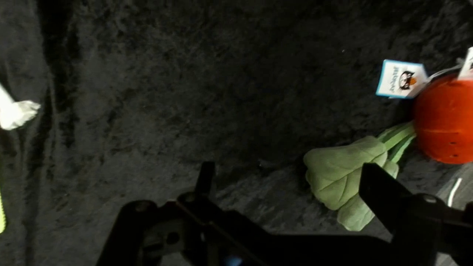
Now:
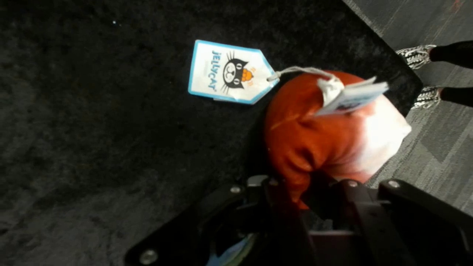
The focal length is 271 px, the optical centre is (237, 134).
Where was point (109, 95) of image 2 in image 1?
[332, 95]
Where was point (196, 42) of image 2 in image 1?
[384, 61]
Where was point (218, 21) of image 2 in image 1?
[402, 46]
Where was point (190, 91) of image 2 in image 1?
[377, 92]
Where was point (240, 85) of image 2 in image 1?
[408, 88]
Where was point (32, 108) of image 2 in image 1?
[293, 103]
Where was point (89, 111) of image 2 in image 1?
[320, 105]
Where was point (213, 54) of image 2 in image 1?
[394, 68]
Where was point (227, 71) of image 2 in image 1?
[401, 79]
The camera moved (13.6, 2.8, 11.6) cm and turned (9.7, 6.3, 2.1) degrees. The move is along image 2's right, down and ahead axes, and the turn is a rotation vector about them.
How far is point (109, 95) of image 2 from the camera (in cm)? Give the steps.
Match in image 1: (332, 95)
Lens distortion: small
With the camera's turn undone = (332, 95) rotated by (-9.7, -6.3, -2.1) degrees = (298, 139)
Shift in x = 298 - 109 = 189 px
Pixels from centre = 298 - 237 = 61 px
Depth = (focal length * move right - pixels from centre * move ahead) / shift = (271 * 13.6 - 61 * 11.6) / 189 = (3685.6 - 707.6) / 189 = 2978 / 189 = 15.8 cm
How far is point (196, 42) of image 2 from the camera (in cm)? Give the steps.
Match in image 1: (384, 61)
Lens distortion: small
With the camera's turn undone = (384, 61) rotated by (-9.7, -6.3, -2.1) degrees = (342, 107)
Shift in x = 342 - 196 = 146 px
Pixels from centre = 342 - 237 = 105 px
Depth = (focal length * move right - pixels from centre * move ahead) / shift = (271 * 13.6 - 105 * 11.6) / 146 = (3685.6 - 1218) / 146 = 2467.6 / 146 = 16.9 cm
